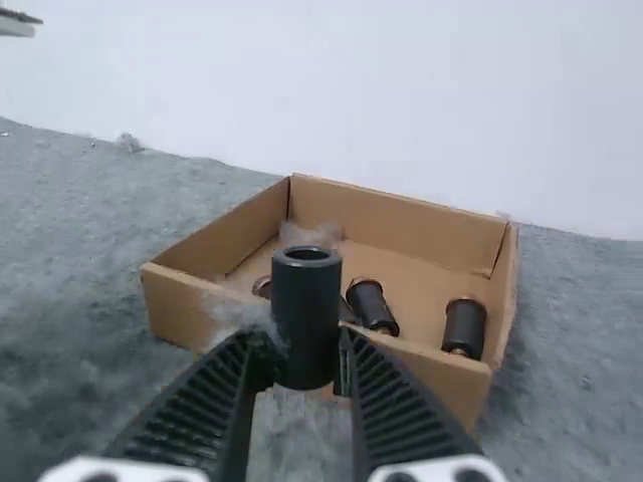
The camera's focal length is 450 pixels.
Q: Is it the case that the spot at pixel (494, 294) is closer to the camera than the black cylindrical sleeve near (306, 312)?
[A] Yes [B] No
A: [B]
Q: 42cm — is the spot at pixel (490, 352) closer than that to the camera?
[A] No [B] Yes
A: [B]
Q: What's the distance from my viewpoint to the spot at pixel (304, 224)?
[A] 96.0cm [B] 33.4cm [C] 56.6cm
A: [B]
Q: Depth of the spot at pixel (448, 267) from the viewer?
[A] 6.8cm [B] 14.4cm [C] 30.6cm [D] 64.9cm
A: [C]
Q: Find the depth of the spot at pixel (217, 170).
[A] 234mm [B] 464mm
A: [B]
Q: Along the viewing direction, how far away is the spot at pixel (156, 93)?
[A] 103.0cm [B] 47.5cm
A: [B]
